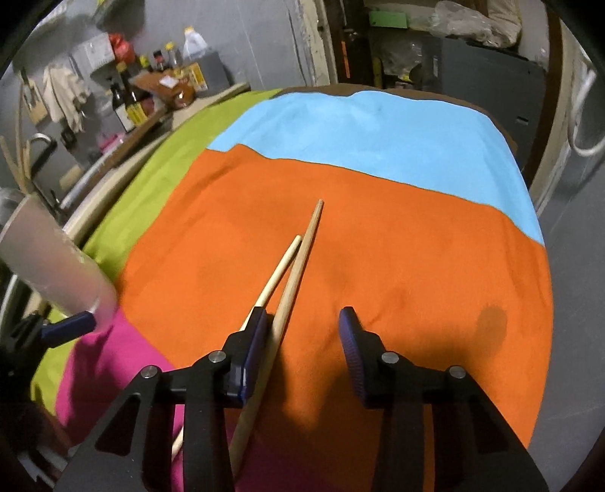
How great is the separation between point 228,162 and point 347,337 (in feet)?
0.633

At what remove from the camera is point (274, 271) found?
14.0cm

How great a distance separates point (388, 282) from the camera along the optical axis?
122mm

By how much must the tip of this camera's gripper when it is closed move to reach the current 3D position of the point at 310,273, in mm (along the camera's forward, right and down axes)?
(7, 5, -24)

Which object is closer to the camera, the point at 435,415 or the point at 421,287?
the point at 435,415

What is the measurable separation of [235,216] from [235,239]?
0.023 meters

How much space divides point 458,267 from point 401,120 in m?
0.173

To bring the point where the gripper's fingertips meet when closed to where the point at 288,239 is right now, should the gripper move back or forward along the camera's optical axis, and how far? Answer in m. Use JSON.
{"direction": "forward", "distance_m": 0.023}

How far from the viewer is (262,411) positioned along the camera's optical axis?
96 millimetres

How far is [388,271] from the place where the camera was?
12.6 centimetres

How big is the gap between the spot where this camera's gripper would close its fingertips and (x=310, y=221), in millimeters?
64

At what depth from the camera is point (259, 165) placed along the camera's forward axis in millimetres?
205

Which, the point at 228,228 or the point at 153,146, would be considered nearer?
the point at 228,228

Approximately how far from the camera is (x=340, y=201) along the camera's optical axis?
0.161m

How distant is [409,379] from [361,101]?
0.943ft

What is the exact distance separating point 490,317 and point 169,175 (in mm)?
330

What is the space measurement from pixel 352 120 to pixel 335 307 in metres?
0.197

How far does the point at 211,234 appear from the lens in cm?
17.0

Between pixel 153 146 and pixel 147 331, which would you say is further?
pixel 153 146

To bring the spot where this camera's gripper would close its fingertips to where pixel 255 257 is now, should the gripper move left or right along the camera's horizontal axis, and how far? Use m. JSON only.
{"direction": "left", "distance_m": 0.030}

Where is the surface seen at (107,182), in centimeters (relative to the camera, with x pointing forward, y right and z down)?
(34.4, -40.4, -14.7)

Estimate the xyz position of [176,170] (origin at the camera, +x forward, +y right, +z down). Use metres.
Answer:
(0.241, -0.150, -0.100)

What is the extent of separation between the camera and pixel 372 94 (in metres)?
0.243

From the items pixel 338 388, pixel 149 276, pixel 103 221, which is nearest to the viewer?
pixel 338 388

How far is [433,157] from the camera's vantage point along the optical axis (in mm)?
163

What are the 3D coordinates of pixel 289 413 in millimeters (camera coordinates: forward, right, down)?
(94, -5, 78)

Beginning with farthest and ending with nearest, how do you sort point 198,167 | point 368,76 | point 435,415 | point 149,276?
point 368,76 → point 198,167 → point 149,276 → point 435,415
